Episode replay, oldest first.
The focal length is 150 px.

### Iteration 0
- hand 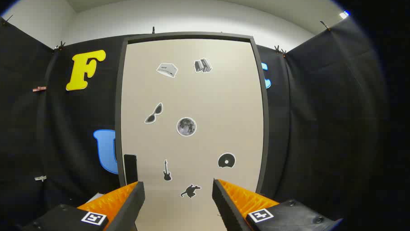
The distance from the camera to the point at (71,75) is 26.3 inches.
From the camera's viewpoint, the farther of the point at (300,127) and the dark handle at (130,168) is the point at (300,127).

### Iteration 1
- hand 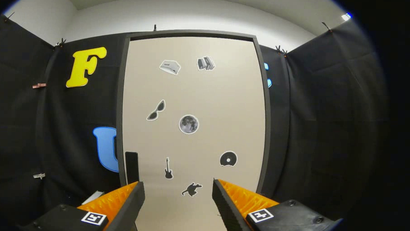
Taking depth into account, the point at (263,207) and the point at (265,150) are 11.3 inches apart.
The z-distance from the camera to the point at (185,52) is 13.8 inches.
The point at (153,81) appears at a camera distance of 13.2 inches.
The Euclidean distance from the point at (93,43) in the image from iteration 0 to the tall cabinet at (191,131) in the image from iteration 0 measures 42.6 inches.

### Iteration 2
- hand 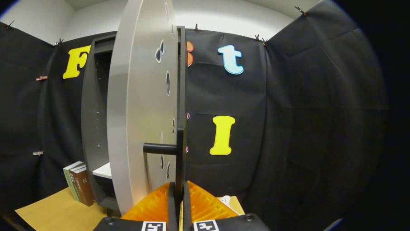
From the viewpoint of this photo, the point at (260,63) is 37.7 inches away.
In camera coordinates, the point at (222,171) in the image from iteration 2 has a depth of 34.6 inches.
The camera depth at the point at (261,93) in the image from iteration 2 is 37.6 inches.

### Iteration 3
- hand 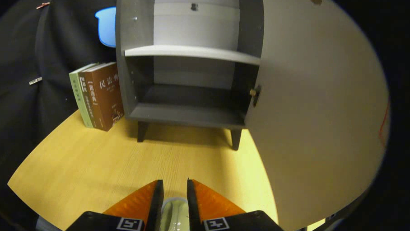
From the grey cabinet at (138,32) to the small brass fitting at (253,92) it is 15.2 inches.
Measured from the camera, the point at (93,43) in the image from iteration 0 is 28.8 inches away.

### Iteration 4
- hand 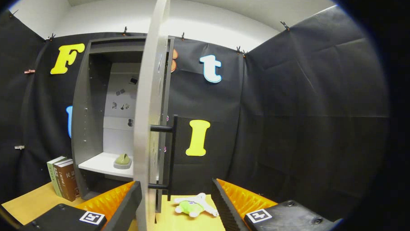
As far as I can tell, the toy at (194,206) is 24.9 inches from the camera.
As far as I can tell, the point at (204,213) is 25.7 inches from the camera.
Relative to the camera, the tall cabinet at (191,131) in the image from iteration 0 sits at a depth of 13.4 inches.
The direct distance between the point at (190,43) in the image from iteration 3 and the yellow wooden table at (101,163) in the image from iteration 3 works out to 23.7 inches.
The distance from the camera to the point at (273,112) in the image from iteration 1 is 36.6 inches.
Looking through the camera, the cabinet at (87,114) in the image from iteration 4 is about 20.6 inches away.
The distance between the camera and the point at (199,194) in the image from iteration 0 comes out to 13.0 inches.
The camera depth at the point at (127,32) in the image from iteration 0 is 32.2 inches.
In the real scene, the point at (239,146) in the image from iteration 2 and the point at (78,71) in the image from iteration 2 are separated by 48.7 inches, point to point.
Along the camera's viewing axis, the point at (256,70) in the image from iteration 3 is 14.7 inches out.
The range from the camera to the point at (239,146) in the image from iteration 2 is 35.8 inches.
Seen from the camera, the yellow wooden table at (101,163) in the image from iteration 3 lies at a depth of 13.2 inches.
